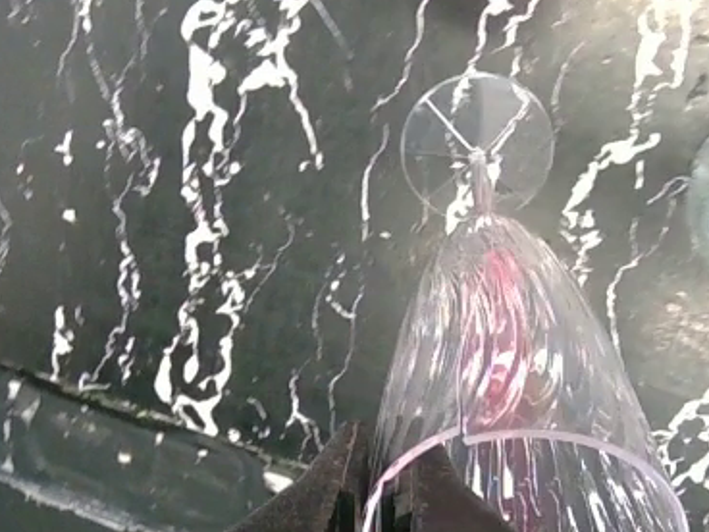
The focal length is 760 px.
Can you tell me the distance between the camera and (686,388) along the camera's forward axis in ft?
1.084

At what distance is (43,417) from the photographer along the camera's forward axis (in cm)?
44.9

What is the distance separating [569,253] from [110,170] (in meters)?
0.229

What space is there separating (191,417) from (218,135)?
151 millimetres

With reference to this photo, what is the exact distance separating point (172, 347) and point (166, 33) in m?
0.155

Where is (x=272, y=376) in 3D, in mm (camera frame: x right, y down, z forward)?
(-42, 58, 395)

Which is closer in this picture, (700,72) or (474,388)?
(474,388)

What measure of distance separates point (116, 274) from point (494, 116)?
8.32 inches

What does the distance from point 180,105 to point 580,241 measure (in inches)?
7.80

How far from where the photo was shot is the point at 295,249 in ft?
1.230

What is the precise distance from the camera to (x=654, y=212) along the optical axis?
0.320 m

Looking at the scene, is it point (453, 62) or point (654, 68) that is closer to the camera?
point (654, 68)

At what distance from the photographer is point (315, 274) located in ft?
1.230

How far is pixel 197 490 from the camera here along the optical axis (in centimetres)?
42.8

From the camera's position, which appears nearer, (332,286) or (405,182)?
(405,182)

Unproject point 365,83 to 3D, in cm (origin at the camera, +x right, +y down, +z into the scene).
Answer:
(0.6, -8.0, 34.7)

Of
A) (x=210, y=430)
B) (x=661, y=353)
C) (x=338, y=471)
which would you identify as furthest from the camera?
(x=210, y=430)

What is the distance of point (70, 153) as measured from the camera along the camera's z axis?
40.1cm

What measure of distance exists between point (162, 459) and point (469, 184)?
23.4cm

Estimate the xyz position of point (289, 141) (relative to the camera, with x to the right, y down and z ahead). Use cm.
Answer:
(-2.9, -5.7, 36.4)

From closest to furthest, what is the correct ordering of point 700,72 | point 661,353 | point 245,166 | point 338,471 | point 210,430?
point 338,471 < point 700,72 < point 661,353 < point 245,166 < point 210,430

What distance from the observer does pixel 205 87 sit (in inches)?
14.59

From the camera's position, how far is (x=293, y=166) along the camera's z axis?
1.200 feet
